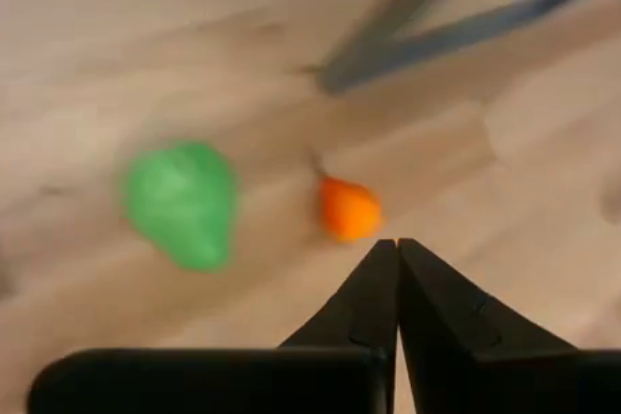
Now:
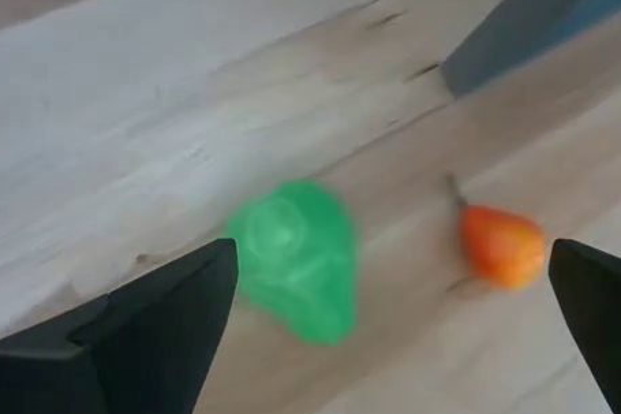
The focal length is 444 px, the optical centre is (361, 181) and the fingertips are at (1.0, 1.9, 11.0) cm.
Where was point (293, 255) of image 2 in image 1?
[184, 198]
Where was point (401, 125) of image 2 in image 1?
[281, 109]
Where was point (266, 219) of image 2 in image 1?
[164, 167]
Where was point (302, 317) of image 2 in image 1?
[185, 246]
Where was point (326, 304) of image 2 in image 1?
[206, 238]
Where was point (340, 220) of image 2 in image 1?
[225, 175]
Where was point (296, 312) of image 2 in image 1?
[181, 242]
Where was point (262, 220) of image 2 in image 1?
[160, 168]
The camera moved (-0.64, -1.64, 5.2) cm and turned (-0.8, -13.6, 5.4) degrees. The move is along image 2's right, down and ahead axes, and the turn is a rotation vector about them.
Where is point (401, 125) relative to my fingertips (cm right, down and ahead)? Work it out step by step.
In image 1: (281, 109)
Lens distortion: small
Without the rotation = (281, 109) rotated by (0.8, 13.6, -5.4) degrees = (380, 107)
Disparity in x = 380 - 401 = -21 px
Pixels from centre = 380 - 361 = 19 px
Depth = (focal length · move right - pixels from centre · move ahead) / disparity = (444 · (-0.64) - 19 · 5.2) / (-21) = (-284.16 - 98.8) / (-21) = -382.96 / (-21) = 18.2 cm
Right of the camera = (x - centre x) · depth / focal length = (401 - 361) · 18.2 / 444 = 1.6 cm
Down from the camera = (y - centre y) · depth / focal length = (125 - 181) · 18.2 / 444 = -2.3 cm
Offset = (right, down, depth) - fingertips = (1.6, -2.3, 18.2) - (1.0, 1.9, 11.0) = (0.6, -4.2, 7.2) cm
Is that point where the fingertips would close? no
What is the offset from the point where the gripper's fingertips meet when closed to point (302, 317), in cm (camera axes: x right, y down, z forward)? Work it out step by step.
In image 1: (185, 246)
Lens distortion: small
Without the rotation = (185, 246) rotated by (0.8, 13.6, -5.4) degrees = (305, 246)
Disparity in y = 246 - 317 = -71 px
Pixels from centre = 246 - 181 = 65 px
Depth = (focal length · move down - pixels from centre · move ahead) / disparity = (444 · (-1.64) - 65 · 5.2) / (-71) = (-728.16 - 338) / (-71) = -1066.16 / (-71) = 15.0 cm
Right of the camera = (x - centre x) · depth / focal length = (302 - 361) · 15.0 / 444 = -2.0 cm
Down from the camera = (y - centre y) · depth / focal length = (317 - 181) · 15.0 / 444 = 4.6 cm
Offset = (right, down, depth) - fingertips = (-2.0, 4.6, 15.0) - (1.0, 1.9, 11.0) = (-3.0, 2.7, 4.0) cm
Is that point where the fingertips would close? no
